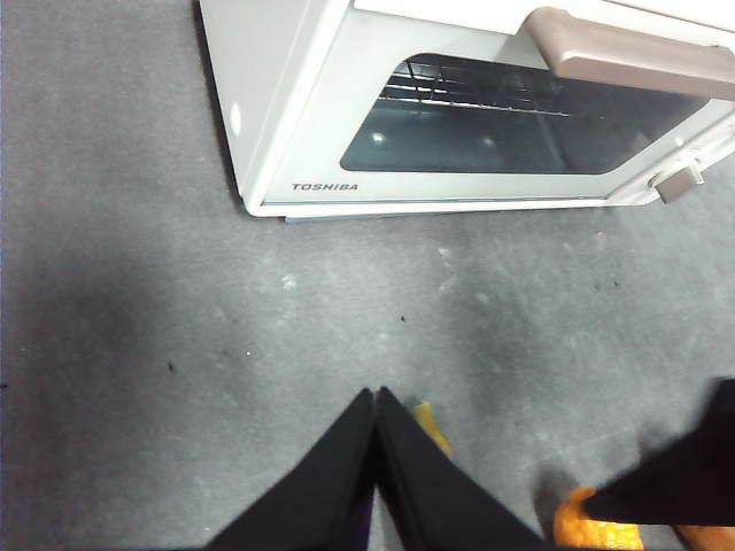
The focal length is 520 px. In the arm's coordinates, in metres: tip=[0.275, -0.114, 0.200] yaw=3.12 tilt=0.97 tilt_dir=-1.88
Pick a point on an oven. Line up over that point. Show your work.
Oven: at (363, 106)
Where the gripper would land: (245, 510)
Error right in the image: about 0.011 m
Error up in the image: about 0.154 m
Image right, in the arm's axes = (cos(yaw), sin(yaw)) = (cos(3.12), sin(3.12)) = (-1.000, 0.022)
Image up, in the arm's axes = (-sin(yaw), cos(yaw)) = (-0.022, -1.000)
Move = error right * image right + error up * image up = 0.011 * (-1.000, 0.022) + 0.154 * (-0.022, -1.000) = (-0.014, -0.154) m
New position = tip + move = (0.275, -0.114) + (-0.014, -0.154) = (0.261, -0.268) m
Length of the move = sqrt((-0.014)^2 + (-0.154)^2) = 0.155 m
Lined up already (within 0.02 m)? 0.155 >= 0.02, so no
